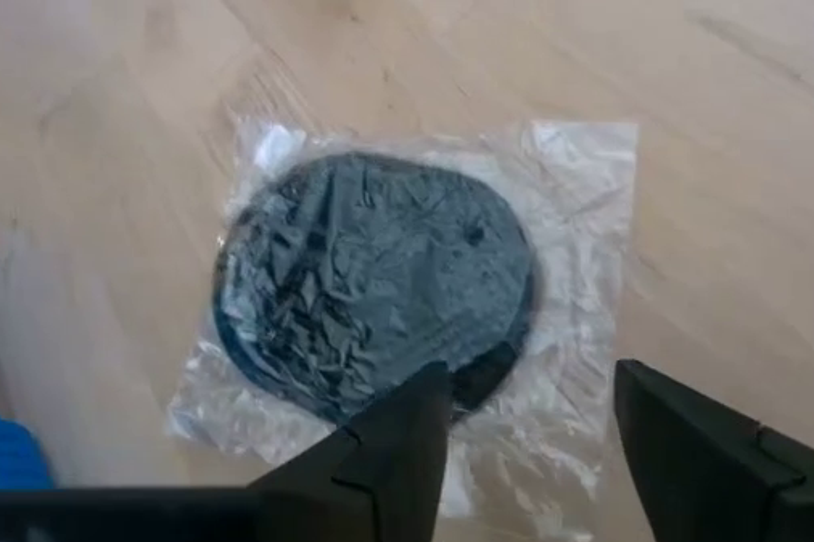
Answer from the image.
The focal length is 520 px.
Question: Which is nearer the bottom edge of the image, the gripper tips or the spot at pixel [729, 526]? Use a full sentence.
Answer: The spot at pixel [729, 526] is closer to the bottom edge than the gripper tips.

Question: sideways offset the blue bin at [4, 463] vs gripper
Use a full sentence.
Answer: Relative to the jaws, the side-to-side position of the blue bin at [4, 463] is 142 millimetres left.

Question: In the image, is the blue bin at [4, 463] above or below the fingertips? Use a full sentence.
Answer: In the image, the blue bin at [4, 463] is below the fingertips.

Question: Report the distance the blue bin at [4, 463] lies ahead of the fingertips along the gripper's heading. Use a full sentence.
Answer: The along-axis distance from the fingertips to the blue bin at [4, 463] works out to 21 millimetres.

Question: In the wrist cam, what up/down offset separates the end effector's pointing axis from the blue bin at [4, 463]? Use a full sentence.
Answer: In the gripper's own frame, the blue bin at [4, 463]'s up/down displacement from the approach line is 39 millimetres down.

